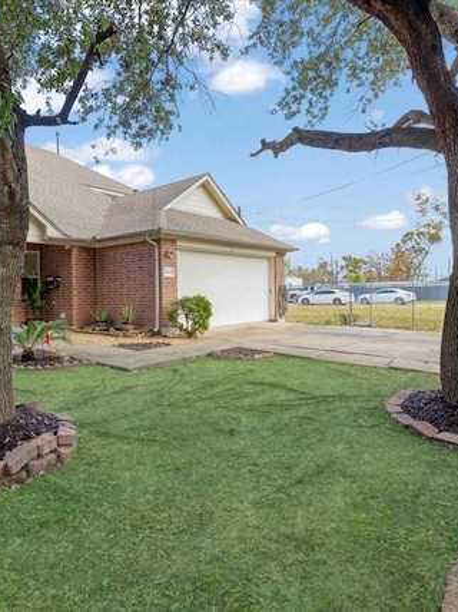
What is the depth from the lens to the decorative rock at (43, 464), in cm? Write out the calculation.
Edge pixels: (27, 471), (58, 458)
Actual size across the line of sight ≈ 25.2 cm
Apparent size = √((58 - 27)² + (471 - 458)²) = 34 px
Focal length ≈ 430 px
Distance = focal length × actual size / apparent size = 430 × 25.2 / 34 = 318.7 cm
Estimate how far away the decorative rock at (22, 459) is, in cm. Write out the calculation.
Edge pixels: (6, 466), (37, 446)
Actual size across the line of sight ≈ 26.6 cm
Apparent size = √((37 - 6)² + (466 - 446)²) = 37 px
Distance = focal length × actual size / apparent size = 430 × 26.6 / 37 = 309.1 cm
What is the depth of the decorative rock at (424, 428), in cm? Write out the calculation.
Edge pixels: (411, 421), (436, 434)
Actual size across the line of sight ≈ 25.9 cm
Apparent size = √((436 - 411)² + (434 - 421)²) = 28 px
Distance = focal length × actual size / apparent size = 430 × 25.9 / 28 = 397.8 cm
